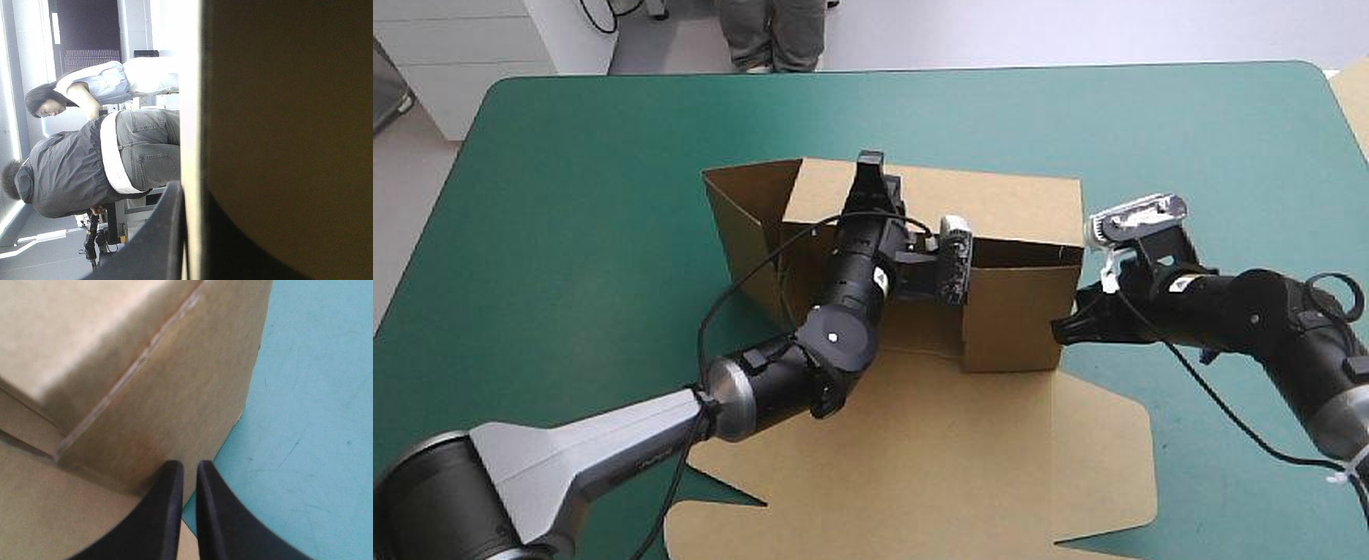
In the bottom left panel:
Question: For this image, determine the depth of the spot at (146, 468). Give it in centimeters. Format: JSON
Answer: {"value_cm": 11.0}

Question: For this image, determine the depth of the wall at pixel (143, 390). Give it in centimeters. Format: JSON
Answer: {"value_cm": 7.9}

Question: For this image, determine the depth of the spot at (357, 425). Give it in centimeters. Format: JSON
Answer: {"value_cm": 23.6}

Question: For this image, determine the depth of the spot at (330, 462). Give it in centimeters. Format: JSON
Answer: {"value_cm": 23.1}

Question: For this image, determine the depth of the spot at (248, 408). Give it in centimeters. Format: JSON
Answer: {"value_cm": 24.9}

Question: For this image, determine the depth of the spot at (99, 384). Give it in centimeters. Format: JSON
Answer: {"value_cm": 6.7}

